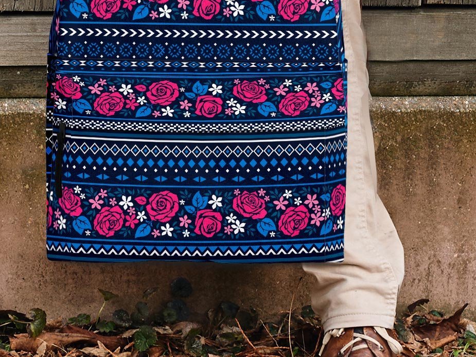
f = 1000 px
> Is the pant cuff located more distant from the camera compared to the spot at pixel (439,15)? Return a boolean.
False
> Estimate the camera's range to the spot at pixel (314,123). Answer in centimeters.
115.1 cm.
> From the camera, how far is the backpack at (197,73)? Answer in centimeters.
About 114.8 cm.
